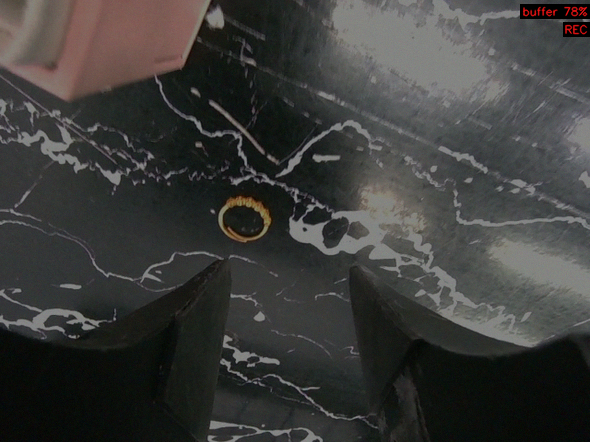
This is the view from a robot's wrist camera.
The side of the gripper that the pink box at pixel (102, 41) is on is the left.
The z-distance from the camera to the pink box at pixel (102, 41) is 6.4 cm.
